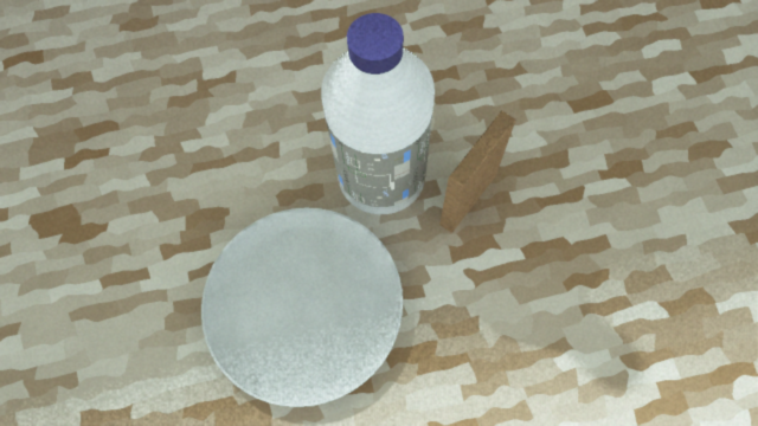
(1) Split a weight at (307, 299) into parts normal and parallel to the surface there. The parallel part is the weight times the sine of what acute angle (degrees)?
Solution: about 0°
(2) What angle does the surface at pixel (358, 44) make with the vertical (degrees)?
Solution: about 89°
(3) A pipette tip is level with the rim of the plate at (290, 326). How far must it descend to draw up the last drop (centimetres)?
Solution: about 1 centimeter
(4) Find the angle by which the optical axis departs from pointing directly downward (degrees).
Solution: about 21°
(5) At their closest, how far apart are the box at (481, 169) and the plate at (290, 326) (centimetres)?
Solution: about 5 centimeters
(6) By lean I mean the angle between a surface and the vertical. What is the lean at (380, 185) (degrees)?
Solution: about 0°
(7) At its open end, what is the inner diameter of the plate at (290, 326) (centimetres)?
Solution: about 14 centimeters
